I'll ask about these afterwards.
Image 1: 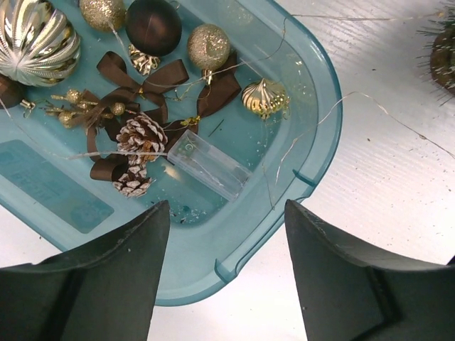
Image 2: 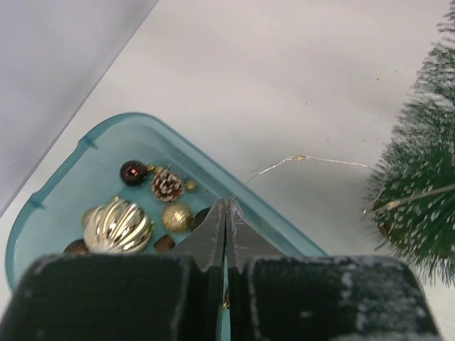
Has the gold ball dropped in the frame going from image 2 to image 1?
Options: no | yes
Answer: no
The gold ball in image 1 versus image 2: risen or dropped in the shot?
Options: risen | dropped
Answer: risen
